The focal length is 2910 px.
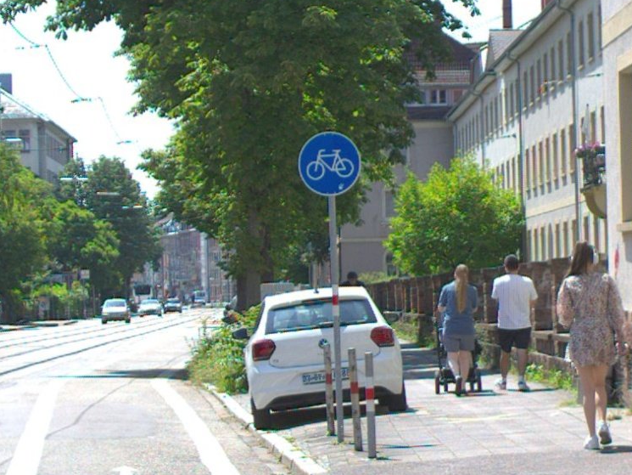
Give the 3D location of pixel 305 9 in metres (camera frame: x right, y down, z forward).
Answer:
(-0.16, -3.64, 47.04)

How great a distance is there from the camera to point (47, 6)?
61.2 metres

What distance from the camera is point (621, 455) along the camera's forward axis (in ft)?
76.1

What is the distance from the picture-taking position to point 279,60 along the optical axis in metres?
47.1

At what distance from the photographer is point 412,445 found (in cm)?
2591

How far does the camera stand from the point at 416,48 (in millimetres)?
49476

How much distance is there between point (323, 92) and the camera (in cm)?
4781

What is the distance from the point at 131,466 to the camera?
25409 mm

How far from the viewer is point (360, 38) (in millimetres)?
49036

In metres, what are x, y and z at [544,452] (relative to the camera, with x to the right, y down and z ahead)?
(1.87, 1.75, 23.81)

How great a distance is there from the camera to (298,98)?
4890cm
